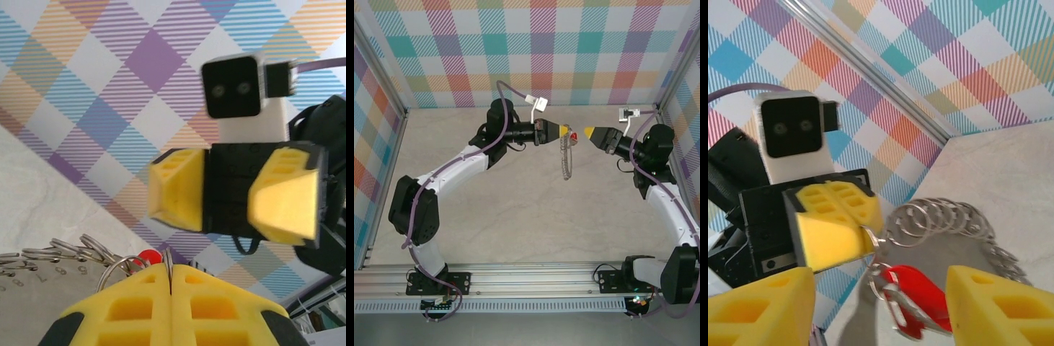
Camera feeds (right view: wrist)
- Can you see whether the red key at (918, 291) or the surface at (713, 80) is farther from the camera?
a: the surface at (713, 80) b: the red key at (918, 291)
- a
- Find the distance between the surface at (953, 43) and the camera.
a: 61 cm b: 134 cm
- a
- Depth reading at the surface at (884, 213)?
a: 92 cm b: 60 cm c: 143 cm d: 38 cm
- a
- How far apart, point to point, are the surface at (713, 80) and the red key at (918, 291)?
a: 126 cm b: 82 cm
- b
